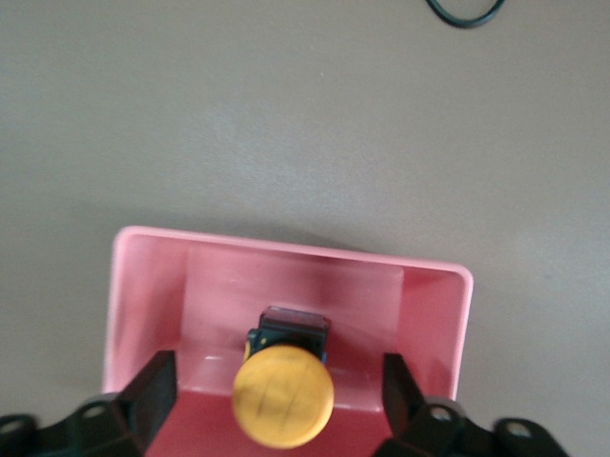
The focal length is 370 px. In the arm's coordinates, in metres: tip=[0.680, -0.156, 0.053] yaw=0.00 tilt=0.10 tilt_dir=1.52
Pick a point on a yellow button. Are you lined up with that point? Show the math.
Yellow button: at (282, 387)
Where the gripper would land: (283, 364)
Offset right in the image ~ 0.002 m
Offset up in the image ~ 0.001 m
Image right, in the arm's axes = (cos(yaw), sin(yaw)) = (cos(0.00), sin(0.00)) = (1.000, 0.000)
Image up, in the arm's axes = (-sin(yaw), cos(yaw)) = (0.000, 1.000)
Move = offset right * image right + offset up * image up = 0.002 * (1.000, 0.000) + 0.001 * (0.000, 1.000) = (0.002, 0.001) m
New position = tip + move = (0.680, -0.156) + (0.002, 0.001) = (0.682, -0.155) m
Distance to move = sqrt(0.002**2 + 0.001**2) = 0.002 m
Lined up (within 0.02 m)? 0.002 < 0.02, so yes
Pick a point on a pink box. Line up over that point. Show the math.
Pink box: at (189, 292)
Where the gripper would land: (283, 364)
Offset right in the image ~ -0.057 m
Offset up in the image ~ 0.023 m
Image right, in the arm's axes = (cos(yaw), sin(yaw)) = (cos(0.00), sin(0.00)) = (1.000, 0.000)
Image up, in the arm's axes = (-sin(yaw), cos(yaw)) = (0.000, 1.000)
Move = offset right * image right + offset up * image up = -0.057 * (1.000, 0.000) + 0.023 * (0.000, 1.000) = (-0.057, 0.023) m
New position = tip + move = (0.680, -0.156) + (-0.057, 0.023) = (0.623, -0.133) m
Distance to move = sqrt((-0.057)**2 + 0.023**2) = 0.061 m
Lined up before moving (within 0.02 m)? 0.061 >= 0.02, so no
